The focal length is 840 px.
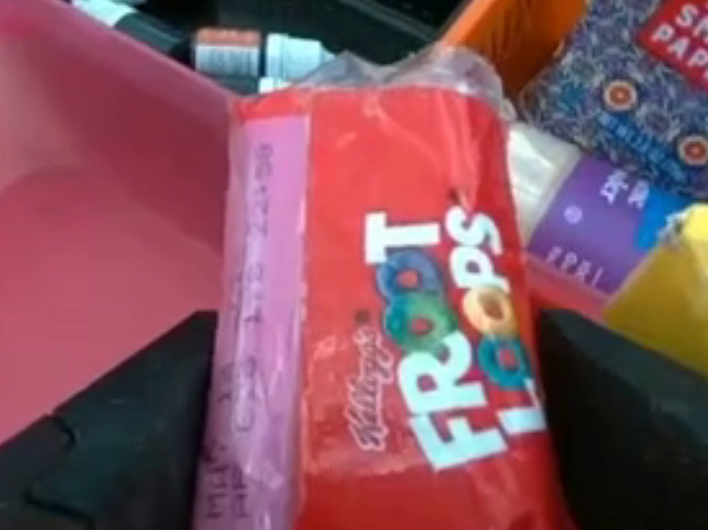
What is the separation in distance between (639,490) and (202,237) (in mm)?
167

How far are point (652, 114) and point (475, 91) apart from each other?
114mm

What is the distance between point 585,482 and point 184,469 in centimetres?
4.3

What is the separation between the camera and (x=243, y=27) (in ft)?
0.91

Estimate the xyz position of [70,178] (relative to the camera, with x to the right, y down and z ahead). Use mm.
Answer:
(-86, -26, 245)

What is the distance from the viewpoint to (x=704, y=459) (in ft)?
0.24

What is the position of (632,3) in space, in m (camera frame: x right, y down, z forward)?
(0.064, -0.060, 0.192)

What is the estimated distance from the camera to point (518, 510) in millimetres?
81

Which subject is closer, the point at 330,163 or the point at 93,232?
the point at 330,163

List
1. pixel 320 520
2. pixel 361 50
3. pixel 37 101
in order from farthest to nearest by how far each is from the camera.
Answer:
1. pixel 361 50
2. pixel 37 101
3. pixel 320 520

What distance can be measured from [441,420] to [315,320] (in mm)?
16

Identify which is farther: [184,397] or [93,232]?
[93,232]

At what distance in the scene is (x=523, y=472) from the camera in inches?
3.29

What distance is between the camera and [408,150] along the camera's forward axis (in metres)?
0.10

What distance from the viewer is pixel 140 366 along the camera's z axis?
85mm

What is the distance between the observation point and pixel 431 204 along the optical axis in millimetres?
96

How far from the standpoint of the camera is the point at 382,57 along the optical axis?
0.27m

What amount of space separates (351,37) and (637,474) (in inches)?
8.48

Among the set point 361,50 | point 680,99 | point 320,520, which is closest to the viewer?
point 320,520

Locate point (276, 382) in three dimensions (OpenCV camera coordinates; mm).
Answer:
(-8, 12, 86)

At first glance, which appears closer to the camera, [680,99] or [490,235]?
[490,235]

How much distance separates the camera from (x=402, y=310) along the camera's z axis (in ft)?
0.29

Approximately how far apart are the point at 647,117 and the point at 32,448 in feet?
0.58
